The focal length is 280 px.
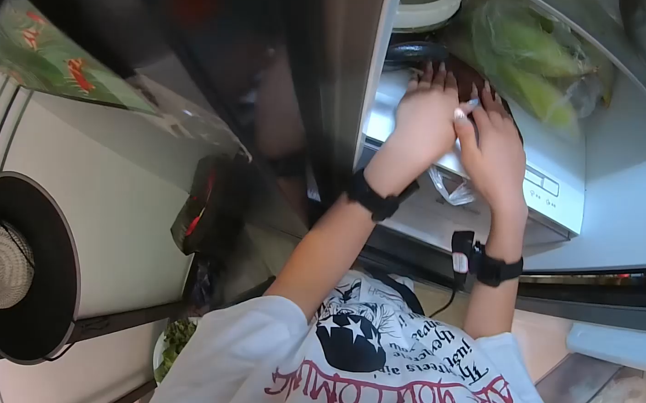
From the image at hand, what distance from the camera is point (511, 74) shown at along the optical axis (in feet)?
0.961

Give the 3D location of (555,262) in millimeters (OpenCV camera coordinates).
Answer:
(393, 97, 355)

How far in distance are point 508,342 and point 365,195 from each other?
0.834 ft

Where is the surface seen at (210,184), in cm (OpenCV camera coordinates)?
(-39.1, -6.6, 92.2)

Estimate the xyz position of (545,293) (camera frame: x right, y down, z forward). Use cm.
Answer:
(33.6, 13.6, 31.5)

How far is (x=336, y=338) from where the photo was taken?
257mm

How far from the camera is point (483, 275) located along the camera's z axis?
0.299 meters

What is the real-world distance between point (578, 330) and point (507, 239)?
0.602ft

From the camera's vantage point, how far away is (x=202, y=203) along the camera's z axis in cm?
93.9

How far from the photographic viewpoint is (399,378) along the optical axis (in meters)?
0.219

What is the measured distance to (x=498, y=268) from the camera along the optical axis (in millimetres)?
276

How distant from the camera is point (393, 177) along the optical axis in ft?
0.924

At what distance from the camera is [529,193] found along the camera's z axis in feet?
0.998

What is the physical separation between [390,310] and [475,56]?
13.96 inches

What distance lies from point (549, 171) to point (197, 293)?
128.8 centimetres

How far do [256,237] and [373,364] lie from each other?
1089 millimetres

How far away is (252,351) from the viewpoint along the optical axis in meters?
0.214
